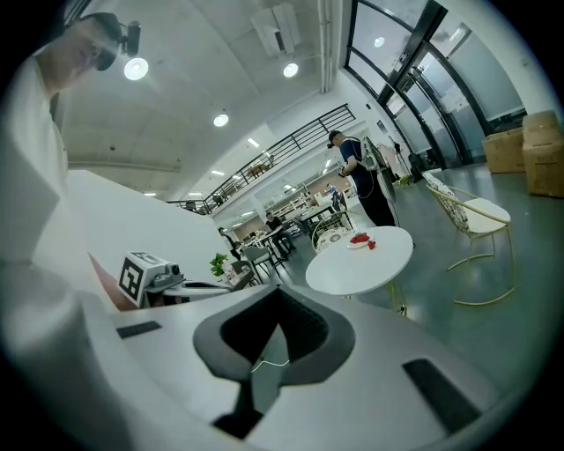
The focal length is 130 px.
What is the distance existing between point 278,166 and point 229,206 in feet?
8.745

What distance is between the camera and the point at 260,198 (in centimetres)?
548.8

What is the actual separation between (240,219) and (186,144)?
3.799 m

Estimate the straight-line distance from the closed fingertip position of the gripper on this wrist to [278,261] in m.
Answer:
3.200

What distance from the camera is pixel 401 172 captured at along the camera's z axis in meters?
2.999

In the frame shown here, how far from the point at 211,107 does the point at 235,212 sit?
420.0cm

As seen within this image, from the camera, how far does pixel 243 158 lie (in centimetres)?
524.5

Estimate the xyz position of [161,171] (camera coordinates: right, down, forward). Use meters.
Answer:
(-4.994, -2.122, 4.242)

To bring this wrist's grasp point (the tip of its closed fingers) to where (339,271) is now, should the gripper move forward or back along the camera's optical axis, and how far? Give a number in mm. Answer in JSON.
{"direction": "forward", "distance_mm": 382}

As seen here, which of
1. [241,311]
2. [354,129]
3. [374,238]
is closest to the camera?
[241,311]

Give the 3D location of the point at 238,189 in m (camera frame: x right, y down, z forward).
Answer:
(-1.866, -1.399, 5.520)

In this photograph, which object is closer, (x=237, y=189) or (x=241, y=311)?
(x=241, y=311)

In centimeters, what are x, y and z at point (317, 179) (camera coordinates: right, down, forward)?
(155.9, -186.0, 551.5)

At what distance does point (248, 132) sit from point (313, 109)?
264.9 centimetres

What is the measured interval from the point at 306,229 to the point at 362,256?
6.897 feet

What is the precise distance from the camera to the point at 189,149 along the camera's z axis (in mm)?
4182

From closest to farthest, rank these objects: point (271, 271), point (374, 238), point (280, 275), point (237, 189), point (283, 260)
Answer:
point (374, 238) → point (280, 275) → point (271, 271) → point (283, 260) → point (237, 189)

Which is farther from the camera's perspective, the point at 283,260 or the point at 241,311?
the point at 283,260

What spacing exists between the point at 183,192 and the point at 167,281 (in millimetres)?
7089

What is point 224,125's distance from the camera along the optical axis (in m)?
4.002

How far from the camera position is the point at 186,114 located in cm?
313.6

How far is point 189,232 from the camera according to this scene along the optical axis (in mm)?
2884

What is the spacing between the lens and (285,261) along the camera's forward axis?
10.476 ft

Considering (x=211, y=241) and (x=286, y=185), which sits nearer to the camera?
(x=211, y=241)

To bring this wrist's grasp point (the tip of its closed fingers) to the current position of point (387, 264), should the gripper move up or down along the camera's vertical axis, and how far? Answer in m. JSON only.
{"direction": "down", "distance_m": 0.085}

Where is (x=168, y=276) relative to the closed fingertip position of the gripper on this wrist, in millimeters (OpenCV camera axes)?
(-181, 37, 67)

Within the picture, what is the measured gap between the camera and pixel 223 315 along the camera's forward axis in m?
0.058
